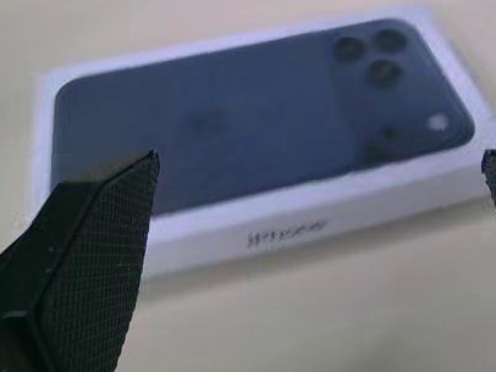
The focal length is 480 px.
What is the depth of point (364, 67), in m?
0.197
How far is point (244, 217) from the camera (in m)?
0.153
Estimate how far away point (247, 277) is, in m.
0.166
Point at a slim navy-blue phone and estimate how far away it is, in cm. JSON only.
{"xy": [352, 72], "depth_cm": 19.5}
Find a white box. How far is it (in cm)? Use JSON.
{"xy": [308, 212], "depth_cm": 16.0}
